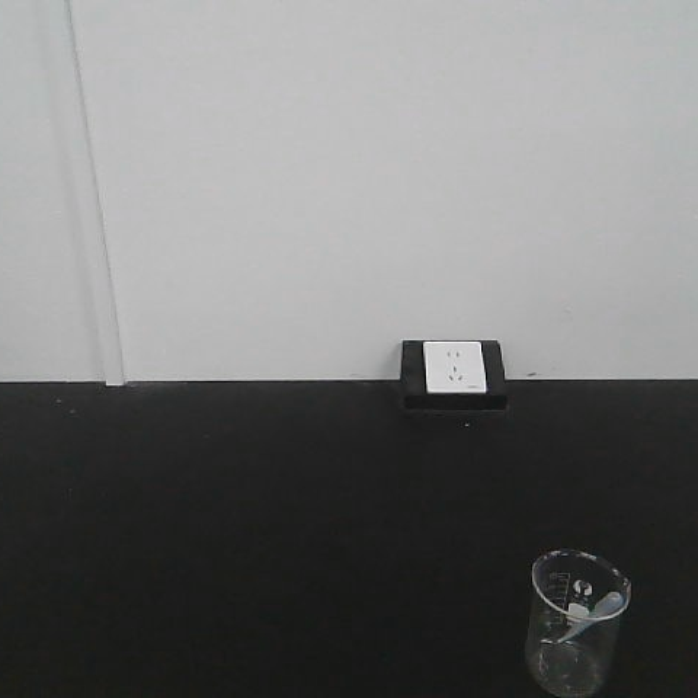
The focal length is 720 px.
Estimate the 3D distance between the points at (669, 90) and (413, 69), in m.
0.337
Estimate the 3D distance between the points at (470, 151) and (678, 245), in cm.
33.8
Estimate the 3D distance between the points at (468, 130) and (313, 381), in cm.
43.2
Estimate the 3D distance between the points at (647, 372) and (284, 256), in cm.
59.1
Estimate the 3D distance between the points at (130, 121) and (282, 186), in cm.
21.6
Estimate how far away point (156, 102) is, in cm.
93.7
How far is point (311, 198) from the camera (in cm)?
98.8
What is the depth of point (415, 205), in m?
0.992
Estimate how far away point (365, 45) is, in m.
0.906
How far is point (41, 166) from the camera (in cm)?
97.2
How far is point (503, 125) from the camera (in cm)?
95.4
